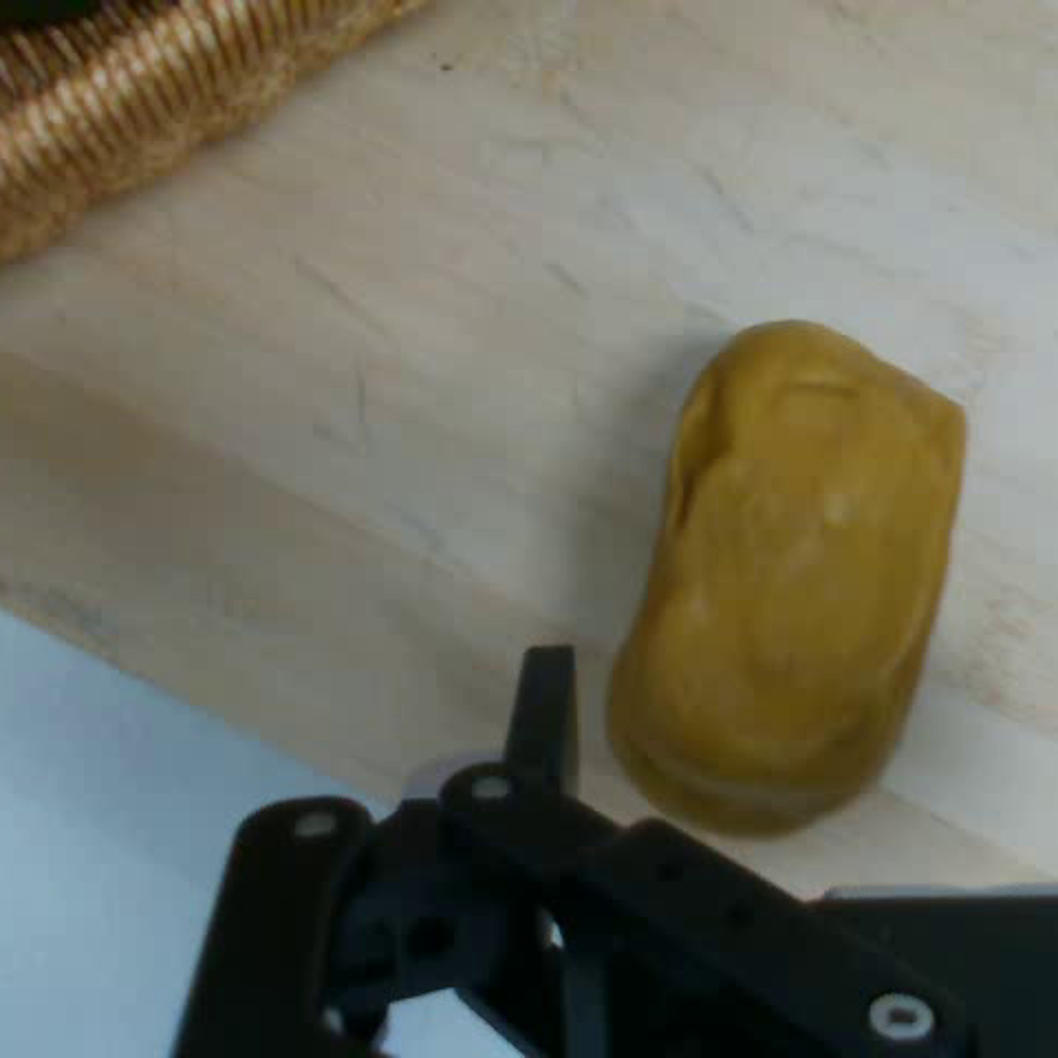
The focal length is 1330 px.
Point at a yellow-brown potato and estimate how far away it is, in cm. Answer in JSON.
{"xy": [768, 666], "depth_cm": 22.2}
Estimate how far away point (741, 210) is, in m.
0.28
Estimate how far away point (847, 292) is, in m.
0.27
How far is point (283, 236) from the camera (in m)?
0.27
